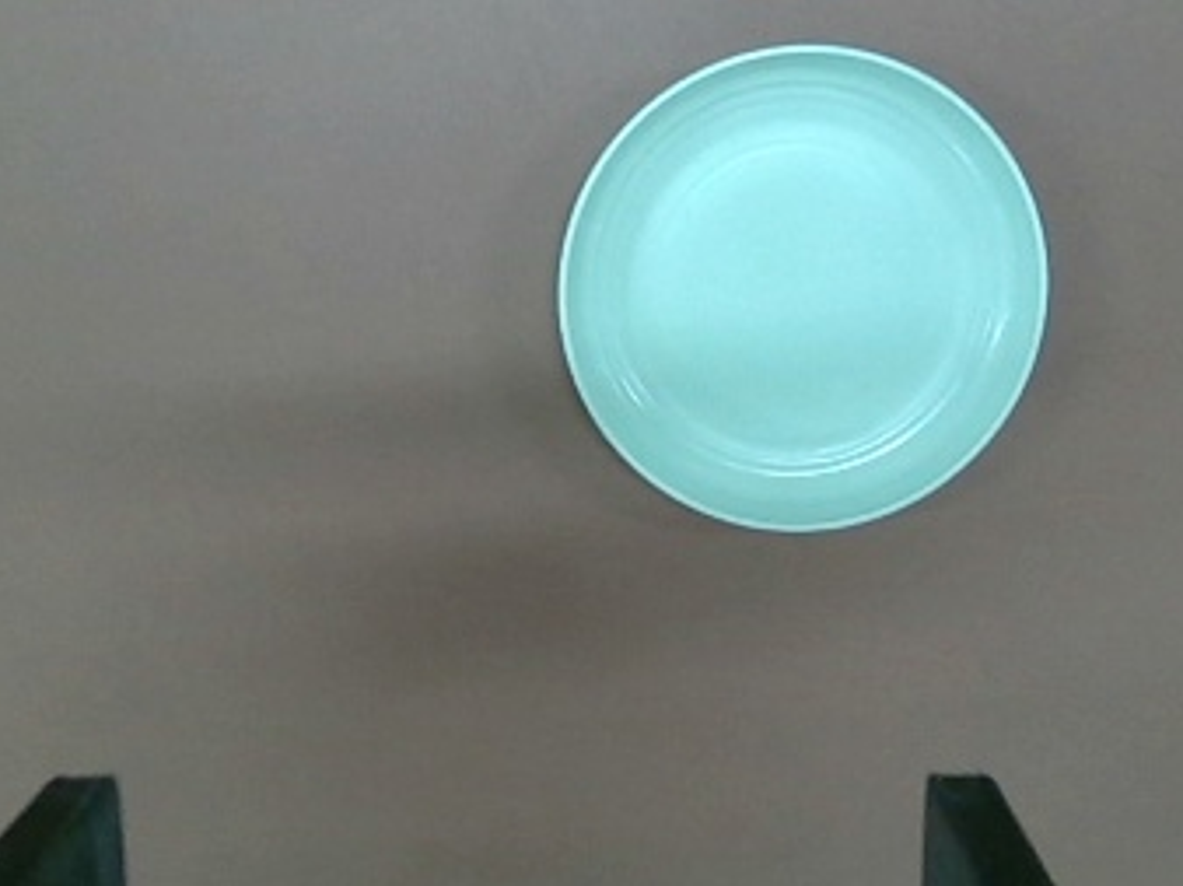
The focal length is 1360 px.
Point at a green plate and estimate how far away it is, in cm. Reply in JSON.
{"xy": [799, 292], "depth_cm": 56.6}
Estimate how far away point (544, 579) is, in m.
0.59
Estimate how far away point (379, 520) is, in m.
0.58
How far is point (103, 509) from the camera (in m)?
0.58
